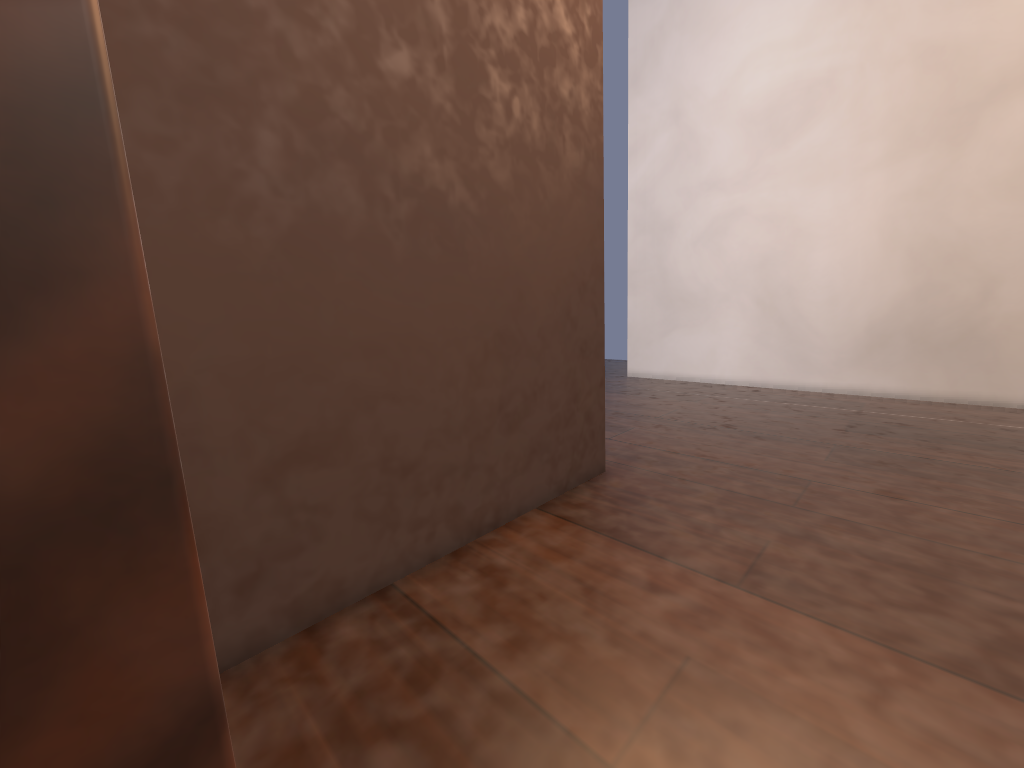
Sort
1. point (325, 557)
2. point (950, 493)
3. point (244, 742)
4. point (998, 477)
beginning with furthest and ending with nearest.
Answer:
point (998, 477) → point (950, 493) → point (325, 557) → point (244, 742)

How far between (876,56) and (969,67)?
0.242 metres

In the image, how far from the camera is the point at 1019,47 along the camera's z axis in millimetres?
1136

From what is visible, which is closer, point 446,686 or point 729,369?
point 446,686

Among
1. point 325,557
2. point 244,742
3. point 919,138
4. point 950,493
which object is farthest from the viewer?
point 919,138

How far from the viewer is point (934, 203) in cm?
128.9

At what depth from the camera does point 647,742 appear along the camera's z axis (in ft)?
1.076

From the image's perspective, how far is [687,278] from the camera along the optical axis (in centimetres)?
184.7

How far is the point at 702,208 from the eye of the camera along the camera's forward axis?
5.780 ft

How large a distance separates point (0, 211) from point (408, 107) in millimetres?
546

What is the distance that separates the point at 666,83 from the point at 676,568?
6.638 ft

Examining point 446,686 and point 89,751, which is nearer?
point 89,751

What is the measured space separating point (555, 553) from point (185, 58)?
25.98 inches

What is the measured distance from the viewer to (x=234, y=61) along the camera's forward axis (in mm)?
376

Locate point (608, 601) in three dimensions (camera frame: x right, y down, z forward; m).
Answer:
(0.113, 0.255, 0.489)

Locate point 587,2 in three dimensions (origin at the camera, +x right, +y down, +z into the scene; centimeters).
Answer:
(12.9, -65.0, 71.2)

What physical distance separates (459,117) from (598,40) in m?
0.392

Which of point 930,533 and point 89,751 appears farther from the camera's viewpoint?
point 930,533

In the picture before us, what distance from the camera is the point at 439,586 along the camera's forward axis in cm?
52.9

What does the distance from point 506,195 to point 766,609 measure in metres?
0.625

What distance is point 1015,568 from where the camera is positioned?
516mm

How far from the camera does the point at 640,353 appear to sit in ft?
6.757

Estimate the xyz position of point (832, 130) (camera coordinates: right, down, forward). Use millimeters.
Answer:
(1099, -870, 1432)
